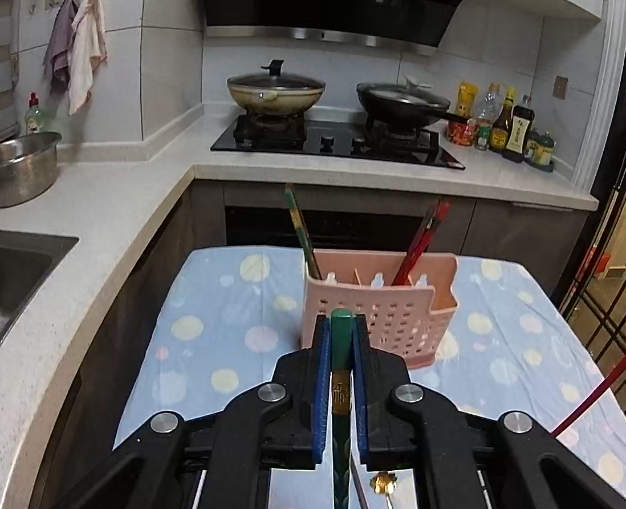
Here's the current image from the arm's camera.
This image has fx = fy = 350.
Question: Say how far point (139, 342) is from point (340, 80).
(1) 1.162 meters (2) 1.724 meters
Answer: (1)

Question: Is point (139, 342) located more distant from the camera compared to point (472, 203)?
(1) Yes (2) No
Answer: (2)

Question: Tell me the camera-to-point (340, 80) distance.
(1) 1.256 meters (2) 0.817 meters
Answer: (1)

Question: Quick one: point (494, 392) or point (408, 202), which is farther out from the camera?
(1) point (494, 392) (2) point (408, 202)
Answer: (2)

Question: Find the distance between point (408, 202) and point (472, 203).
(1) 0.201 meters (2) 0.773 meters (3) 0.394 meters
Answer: (1)

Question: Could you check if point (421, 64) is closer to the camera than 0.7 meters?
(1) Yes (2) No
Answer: (2)

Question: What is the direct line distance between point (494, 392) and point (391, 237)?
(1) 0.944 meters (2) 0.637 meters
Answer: (2)

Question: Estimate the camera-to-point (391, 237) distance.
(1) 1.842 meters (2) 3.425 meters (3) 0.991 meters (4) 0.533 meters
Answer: (3)

